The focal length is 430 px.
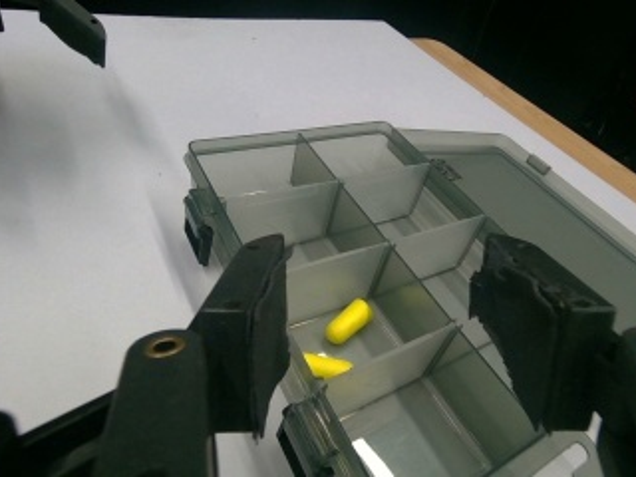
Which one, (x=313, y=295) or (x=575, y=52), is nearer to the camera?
(x=313, y=295)

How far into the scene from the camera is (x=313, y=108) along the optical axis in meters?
0.364

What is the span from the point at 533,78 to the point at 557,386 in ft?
5.130

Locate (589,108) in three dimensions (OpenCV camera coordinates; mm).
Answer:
(876, -421, 1330)

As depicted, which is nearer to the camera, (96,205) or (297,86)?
(96,205)

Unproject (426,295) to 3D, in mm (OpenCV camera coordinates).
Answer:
(46, 24, 180)

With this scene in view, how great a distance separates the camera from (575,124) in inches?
53.12

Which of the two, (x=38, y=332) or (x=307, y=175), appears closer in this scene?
(x=38, y=332)

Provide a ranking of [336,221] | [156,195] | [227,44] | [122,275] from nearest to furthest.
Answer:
[122,275] → [336,221] → [156,195] → [227,44]

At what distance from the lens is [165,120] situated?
12.45 inches

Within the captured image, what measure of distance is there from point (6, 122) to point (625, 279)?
0.408 m

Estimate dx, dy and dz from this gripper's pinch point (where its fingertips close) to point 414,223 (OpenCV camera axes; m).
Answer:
(0.046, -0.018, 0.163)

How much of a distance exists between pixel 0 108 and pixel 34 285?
161mm

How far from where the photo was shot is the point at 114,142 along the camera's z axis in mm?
288

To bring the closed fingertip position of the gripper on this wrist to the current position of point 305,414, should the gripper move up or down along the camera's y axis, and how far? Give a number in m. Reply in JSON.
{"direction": "down", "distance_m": 0.048}

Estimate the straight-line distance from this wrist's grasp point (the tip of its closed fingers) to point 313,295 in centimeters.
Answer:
8.7

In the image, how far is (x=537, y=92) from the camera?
4.535 feet

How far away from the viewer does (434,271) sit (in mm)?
238

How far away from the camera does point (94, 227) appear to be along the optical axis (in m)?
0.233

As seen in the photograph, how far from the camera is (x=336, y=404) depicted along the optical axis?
16.0 centimetres

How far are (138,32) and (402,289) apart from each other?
36.6 cm

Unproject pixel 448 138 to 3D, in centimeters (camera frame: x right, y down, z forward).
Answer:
(10.1, -7.7, 32.7)

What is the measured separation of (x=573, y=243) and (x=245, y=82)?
290 millimetres

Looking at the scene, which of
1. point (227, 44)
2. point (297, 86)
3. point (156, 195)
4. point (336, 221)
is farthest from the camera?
point (227, 44)

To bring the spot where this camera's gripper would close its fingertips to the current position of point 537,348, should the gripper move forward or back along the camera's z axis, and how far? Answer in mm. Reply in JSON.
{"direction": "back", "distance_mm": 37}

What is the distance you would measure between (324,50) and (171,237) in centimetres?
30.9

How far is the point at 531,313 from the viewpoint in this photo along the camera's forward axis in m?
0.076
